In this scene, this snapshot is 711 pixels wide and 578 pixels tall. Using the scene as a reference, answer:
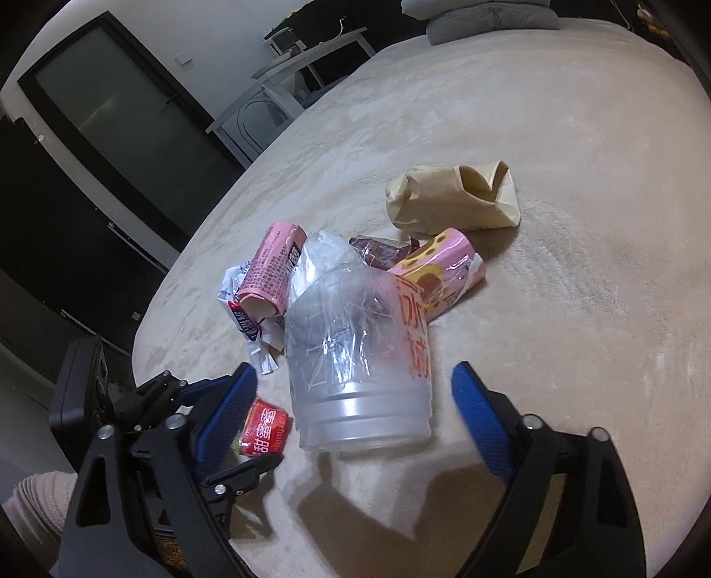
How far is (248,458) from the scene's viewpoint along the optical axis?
17.3 centimetres

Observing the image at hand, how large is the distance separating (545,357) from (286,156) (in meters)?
0.584

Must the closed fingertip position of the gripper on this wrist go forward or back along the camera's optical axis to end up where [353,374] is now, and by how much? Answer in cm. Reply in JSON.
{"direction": "back", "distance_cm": 3.1}

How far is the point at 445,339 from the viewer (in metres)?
0.150

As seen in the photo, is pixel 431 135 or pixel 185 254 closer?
pixel 431 135

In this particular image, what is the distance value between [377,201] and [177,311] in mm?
361

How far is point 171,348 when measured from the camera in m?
0.330

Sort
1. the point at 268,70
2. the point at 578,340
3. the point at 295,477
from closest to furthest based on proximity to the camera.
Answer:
the point at 578,340, the point at 295,477, the point at 268,70

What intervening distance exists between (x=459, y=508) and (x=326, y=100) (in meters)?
1.013

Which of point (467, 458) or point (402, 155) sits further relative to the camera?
point (402, 155)

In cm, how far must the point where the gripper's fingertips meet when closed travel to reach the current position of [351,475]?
6.5

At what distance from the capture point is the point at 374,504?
114 mm

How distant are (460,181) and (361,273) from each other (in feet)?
0.245

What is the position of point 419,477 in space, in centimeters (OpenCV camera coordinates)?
(3.4, 9.1, 11.2)

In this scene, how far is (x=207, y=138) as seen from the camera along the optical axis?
1.201 metres

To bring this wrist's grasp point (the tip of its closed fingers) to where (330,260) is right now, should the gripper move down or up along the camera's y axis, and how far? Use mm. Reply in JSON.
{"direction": "up", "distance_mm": 56}

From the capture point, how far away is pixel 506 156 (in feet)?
0.629

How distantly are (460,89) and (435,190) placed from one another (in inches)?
13.25

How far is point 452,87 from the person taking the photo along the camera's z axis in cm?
33.3

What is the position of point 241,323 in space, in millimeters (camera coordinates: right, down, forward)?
(-81, 21, 188)

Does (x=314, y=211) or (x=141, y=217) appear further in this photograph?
(x=141, y=217)

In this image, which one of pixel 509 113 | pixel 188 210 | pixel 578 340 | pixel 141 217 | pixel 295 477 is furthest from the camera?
pixel 188 210

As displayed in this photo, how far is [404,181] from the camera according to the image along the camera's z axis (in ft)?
0.573

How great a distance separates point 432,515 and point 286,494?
0.325 feet

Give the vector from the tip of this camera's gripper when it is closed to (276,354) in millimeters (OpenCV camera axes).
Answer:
(-63, 12, 87)

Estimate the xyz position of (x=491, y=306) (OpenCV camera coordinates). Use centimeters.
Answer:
(8.0, 0.6, 14.3)

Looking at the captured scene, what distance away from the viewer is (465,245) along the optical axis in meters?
0.143
